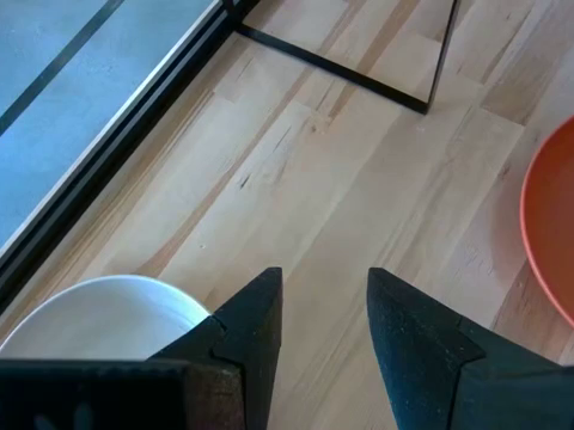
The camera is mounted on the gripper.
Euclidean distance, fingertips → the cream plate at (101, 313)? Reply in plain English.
26.2 centimeters in a straight line.
